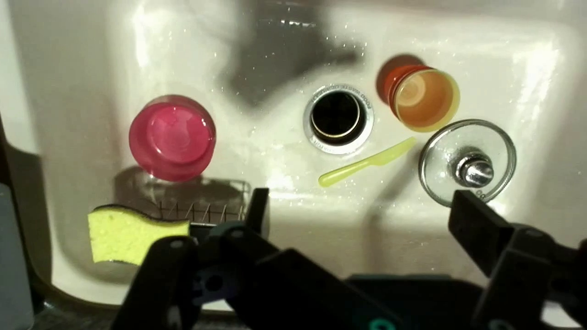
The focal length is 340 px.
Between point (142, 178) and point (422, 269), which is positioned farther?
point (422, 269)

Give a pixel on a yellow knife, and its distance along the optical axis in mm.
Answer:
(367, 162), 563 mm

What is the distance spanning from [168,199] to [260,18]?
0.325 m

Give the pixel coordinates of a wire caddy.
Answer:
(197, 213)

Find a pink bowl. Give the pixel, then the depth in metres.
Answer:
(176, 137), 0.529 metres

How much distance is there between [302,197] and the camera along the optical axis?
0.582m

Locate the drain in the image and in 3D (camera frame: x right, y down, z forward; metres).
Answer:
(338, 119), at (0.069, -0.077, 0.548)

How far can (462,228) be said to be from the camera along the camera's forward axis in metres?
0.149

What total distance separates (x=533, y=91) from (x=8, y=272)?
0.703 metres

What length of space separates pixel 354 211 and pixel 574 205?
32.3cm

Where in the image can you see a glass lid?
(467, 160)

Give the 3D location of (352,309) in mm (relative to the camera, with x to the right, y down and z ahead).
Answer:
(12, 31, 73)

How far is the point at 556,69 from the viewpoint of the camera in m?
0.493

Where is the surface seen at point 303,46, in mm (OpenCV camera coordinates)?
(11, -176, 493)

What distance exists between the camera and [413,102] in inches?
18.98

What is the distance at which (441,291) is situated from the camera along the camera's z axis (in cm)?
9.1

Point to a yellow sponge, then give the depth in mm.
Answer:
(130, 233), 407 mm

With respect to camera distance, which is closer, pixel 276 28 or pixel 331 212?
pixel 276 28

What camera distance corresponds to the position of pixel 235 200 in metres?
0.575

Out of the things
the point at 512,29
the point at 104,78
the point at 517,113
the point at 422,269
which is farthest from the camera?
the point at 422,269

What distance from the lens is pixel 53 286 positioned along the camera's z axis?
15.61 inches

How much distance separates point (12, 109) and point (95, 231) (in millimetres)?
158

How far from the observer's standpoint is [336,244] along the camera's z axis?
21.50 inches
